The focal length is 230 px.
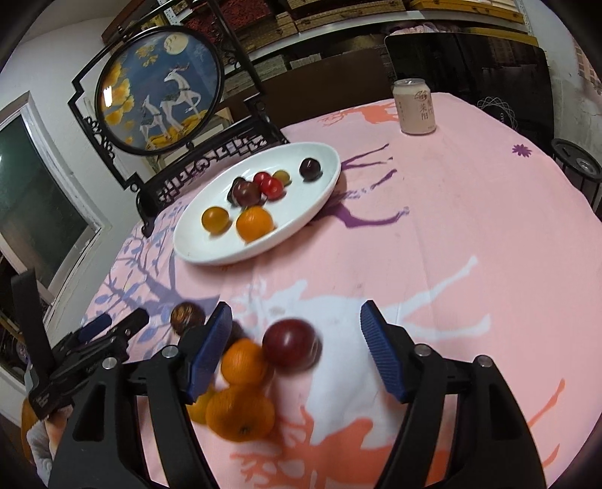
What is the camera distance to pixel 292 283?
0.21 meters

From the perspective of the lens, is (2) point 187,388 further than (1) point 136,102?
No

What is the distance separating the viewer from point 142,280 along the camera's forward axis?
13.07 inches

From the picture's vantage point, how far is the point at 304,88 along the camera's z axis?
938 millimetres

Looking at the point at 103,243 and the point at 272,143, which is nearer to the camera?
the point at 272,143

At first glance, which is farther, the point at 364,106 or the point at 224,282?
the point at 364,106

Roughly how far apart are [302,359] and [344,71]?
3.769 ft

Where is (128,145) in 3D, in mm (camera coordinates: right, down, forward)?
(-381, -225, 380)

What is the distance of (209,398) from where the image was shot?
130mm

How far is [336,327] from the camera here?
0.16 metres

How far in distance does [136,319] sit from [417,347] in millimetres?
224

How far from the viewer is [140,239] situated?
1.542ft

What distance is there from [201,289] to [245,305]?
0.08m

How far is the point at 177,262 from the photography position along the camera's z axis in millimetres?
310

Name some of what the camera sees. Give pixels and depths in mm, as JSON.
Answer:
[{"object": "glossy dark-red plum", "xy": [291, 345], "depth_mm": 136}]

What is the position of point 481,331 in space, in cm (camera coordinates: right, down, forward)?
(12.4, 5.8, 11.1)

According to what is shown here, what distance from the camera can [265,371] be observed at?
146mm

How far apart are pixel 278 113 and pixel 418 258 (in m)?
1.13
